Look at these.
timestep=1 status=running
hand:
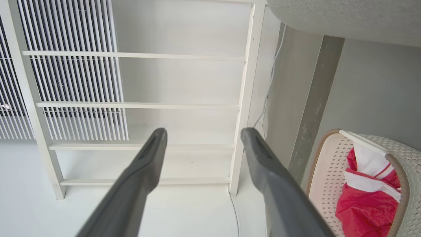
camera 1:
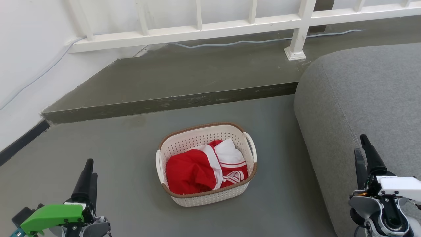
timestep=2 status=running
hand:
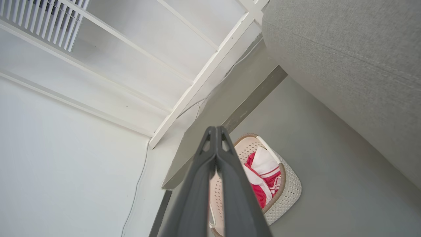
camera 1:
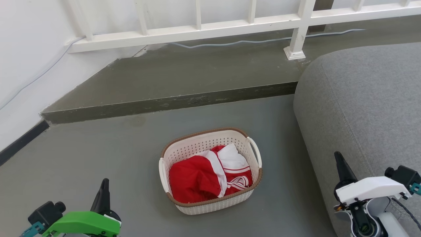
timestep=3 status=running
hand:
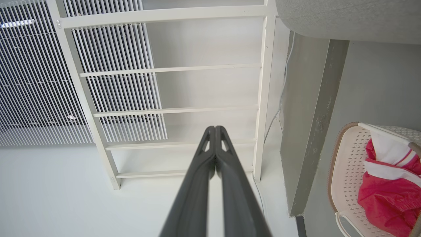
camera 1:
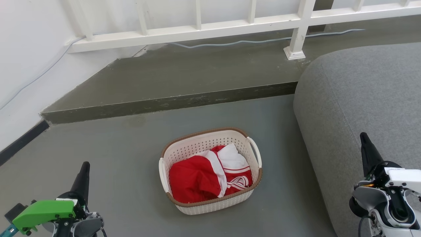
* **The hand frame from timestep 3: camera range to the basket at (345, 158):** 0.445 m
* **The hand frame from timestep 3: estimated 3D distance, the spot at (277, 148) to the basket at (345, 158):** 0.589 m
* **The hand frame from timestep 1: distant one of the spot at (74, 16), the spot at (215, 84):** the spot at (215, 84)
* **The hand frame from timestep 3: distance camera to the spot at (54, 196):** 0.987 m
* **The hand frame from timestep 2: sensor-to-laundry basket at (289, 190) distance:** 0.370 m
